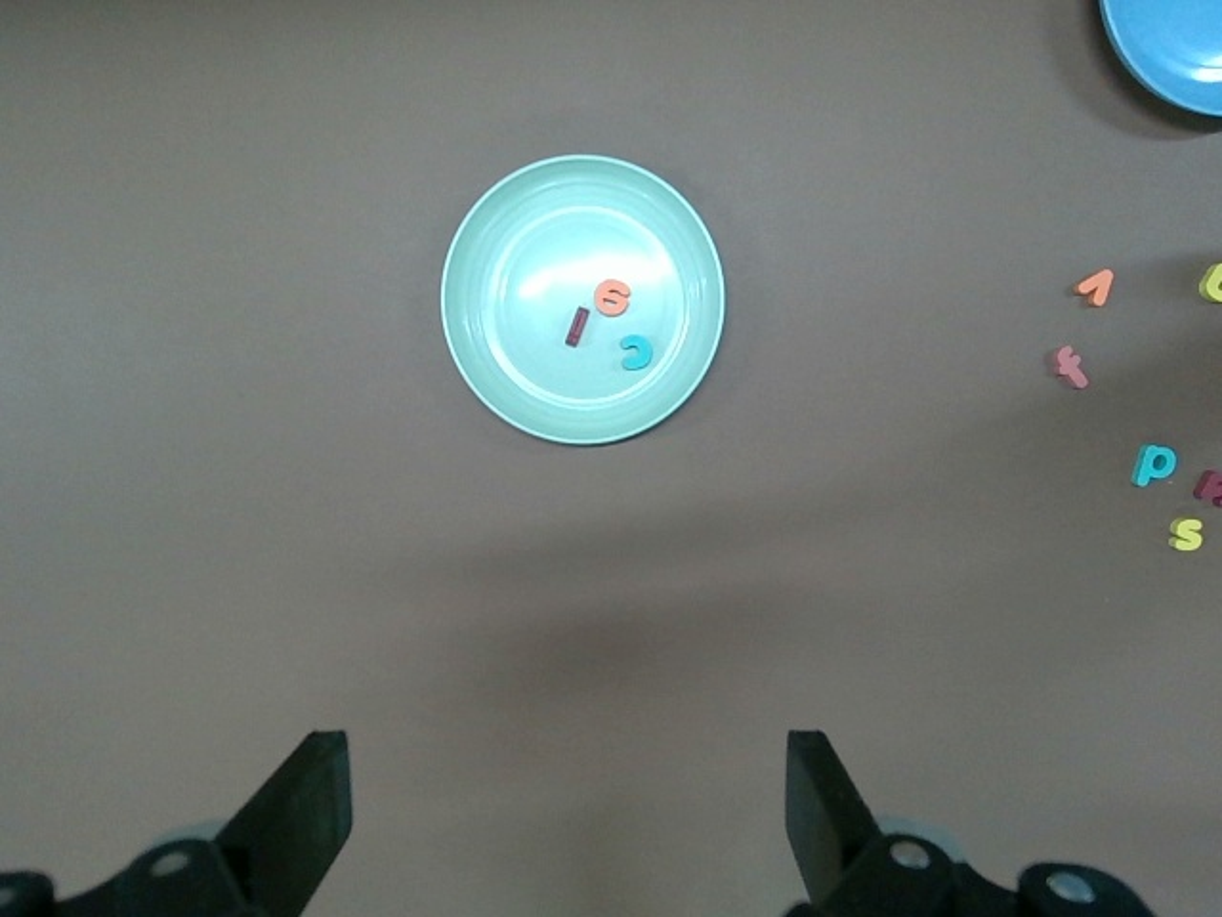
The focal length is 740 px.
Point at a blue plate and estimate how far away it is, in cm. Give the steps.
Pixel: (569, 224)
Edges: (582, 155), (582, 444)
Apparent span = 444 - 155 = 289 px
True span ~ 19.9 cm
Distance = focal length * true span / apparent span = 740 * 19.9 / 289 = 51.0 cm
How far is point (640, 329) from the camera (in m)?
0.53
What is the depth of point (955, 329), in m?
0.54
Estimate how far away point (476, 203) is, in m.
0.50
